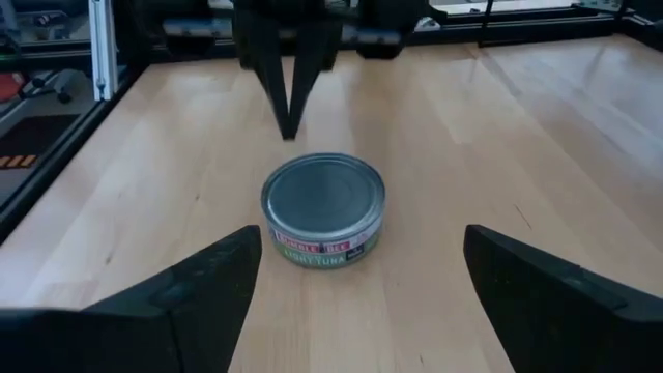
the tin near (323, 191) width (cm):
8
camera-to-tin near (323, 191) distance (cm):
23
